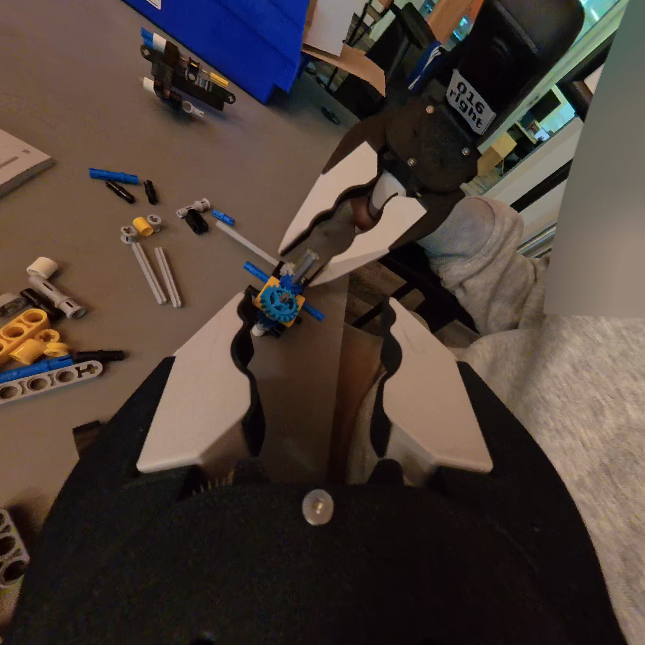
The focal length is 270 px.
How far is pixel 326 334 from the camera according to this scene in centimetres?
20.2

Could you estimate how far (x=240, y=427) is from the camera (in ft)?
0.225

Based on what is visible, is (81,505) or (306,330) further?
(306,330)

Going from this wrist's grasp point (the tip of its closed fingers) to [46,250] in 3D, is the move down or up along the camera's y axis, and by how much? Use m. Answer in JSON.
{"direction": "up", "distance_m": 0.021}

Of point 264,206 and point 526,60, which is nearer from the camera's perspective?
point 526,60

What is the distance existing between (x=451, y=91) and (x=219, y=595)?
0.264 m

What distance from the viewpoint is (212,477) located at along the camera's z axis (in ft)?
0.208

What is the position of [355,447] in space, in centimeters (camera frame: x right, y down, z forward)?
(2.1, 8.1, 17.7)

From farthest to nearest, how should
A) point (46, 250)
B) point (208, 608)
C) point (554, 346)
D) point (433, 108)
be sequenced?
1. point (433, 108)
2. point (554, 346)
3. point (46, 250)
4. point (208, 608)

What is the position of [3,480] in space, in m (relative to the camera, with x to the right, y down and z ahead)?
(-0.110, 0.055, 0.093)

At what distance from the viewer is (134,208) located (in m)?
0.166

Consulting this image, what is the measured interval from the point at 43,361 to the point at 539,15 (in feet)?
0.826

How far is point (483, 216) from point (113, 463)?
0.345 meters

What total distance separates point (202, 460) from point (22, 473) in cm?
8.9

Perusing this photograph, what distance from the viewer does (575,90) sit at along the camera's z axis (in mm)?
433

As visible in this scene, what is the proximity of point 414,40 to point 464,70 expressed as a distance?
1468 mm

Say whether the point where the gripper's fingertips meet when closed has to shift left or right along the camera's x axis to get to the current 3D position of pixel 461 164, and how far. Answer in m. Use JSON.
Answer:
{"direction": "right", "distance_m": 0.101}

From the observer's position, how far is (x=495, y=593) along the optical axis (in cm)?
4.1

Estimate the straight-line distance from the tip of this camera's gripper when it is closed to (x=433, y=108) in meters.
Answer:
0.170

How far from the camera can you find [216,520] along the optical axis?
0.048 metres

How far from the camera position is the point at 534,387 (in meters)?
0.161

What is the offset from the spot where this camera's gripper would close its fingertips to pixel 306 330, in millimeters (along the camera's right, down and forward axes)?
(-11, 20, 41)

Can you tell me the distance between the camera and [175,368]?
0.281ft

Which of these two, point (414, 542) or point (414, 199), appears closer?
point (414, 542)

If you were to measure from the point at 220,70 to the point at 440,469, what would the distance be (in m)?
0.401

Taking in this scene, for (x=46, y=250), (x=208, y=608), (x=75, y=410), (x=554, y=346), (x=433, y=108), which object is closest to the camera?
(x=208, y=608)

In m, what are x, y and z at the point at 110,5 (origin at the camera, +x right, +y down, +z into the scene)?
(-0.191, -0.286, 0.244)
